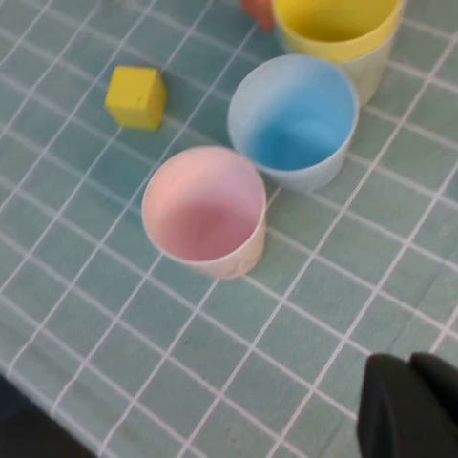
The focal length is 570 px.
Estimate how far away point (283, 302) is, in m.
0.41
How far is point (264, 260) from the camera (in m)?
0.42
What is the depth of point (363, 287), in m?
0.40
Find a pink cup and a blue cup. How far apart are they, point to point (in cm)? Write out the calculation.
Pink cup: pixel (205, 206), depth: about 42.8 cm
Blue cup: pixel (294, 114), depth: about 40.9 cm
Difference across the image: about 8.9 cm
Depth difference = 42.8 - 40.9 = 1.9 cm
Distance = sqrt(difference across the image^2 + depth difference^2) = sqrt(8.9^2 + 1.9^2) = 9.1 cm
